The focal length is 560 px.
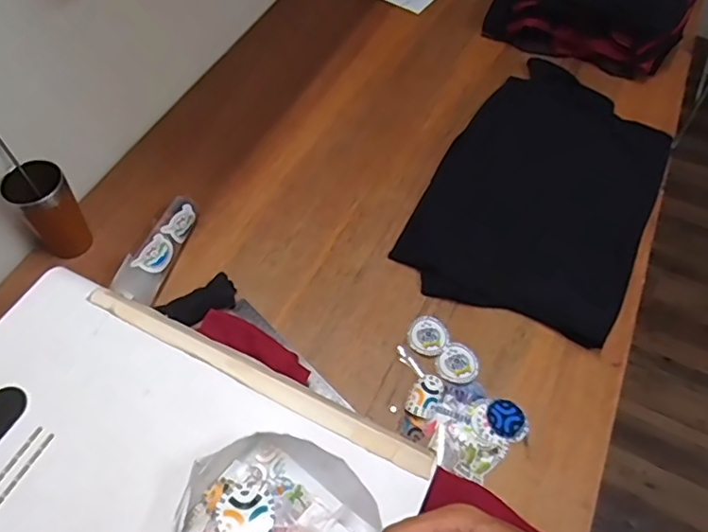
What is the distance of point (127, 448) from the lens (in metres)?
0.564

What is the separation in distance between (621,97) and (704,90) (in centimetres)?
123.5

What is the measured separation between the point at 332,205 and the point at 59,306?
1.513ft

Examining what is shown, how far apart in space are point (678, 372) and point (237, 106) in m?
1.468

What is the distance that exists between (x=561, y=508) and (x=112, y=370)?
56.9 cm

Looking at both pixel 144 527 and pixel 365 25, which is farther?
pixel 365 25

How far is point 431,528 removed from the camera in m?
0.336

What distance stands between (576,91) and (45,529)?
3.614ft

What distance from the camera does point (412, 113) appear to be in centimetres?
107.3

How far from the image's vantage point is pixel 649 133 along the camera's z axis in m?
1.066

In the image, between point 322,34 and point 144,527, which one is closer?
point 144,527

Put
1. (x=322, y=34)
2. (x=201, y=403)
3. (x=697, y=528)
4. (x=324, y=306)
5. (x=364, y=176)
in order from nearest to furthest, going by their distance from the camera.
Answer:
(x=201, y=403)
(x=324, y=306)
(x=364, y=176)
(x=322, y=34)
(x=697, y=528)

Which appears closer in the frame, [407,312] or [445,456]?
[445,456]

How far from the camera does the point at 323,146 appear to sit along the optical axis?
1022 millimetres

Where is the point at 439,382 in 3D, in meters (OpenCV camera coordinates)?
(0.117, 0.161, 0.775)

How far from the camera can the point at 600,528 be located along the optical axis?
1406 mm

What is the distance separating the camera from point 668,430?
5.126 ft

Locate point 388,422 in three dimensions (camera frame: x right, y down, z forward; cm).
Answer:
(4.7, 21.2, 76.4)

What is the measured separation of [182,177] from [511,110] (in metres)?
0.649

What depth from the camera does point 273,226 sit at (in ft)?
3.103

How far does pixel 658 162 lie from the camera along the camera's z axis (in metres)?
1.040

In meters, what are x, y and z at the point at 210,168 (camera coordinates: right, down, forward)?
(-0.259, -0.175, 1.017)

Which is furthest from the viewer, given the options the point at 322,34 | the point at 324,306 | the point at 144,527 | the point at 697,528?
the point at 697,528
